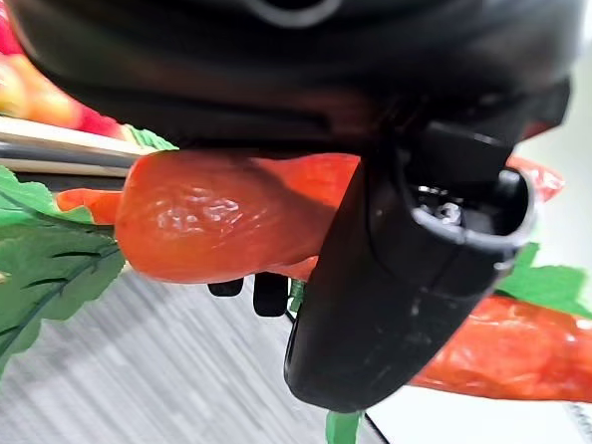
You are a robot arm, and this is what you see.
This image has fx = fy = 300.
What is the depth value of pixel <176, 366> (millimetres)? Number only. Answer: 1099
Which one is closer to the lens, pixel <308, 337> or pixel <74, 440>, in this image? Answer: pixel <308, 337>
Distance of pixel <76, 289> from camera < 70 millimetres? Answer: no
